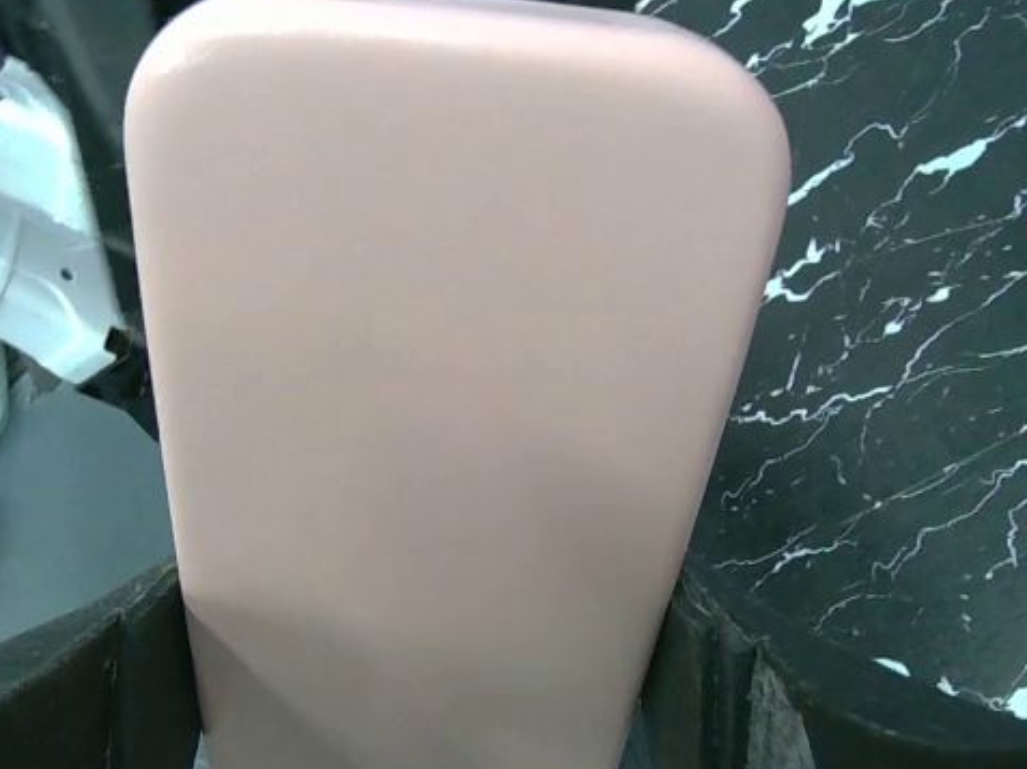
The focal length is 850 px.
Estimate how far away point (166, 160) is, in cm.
8.3
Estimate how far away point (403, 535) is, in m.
0.108
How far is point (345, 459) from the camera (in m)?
0.102
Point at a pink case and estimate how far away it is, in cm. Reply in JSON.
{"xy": [457, 235], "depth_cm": 8.6}
